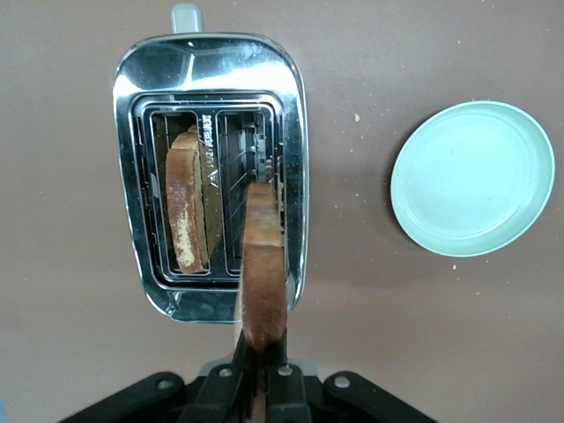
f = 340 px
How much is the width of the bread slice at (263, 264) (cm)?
Around 1.8 cm, I'd say.

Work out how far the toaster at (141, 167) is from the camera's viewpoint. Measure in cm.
27.6 cm, roughly.

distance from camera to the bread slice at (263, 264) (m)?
Looks like 0.142 m.

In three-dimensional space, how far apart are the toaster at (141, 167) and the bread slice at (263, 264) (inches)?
Somewhere around 7.2 in.

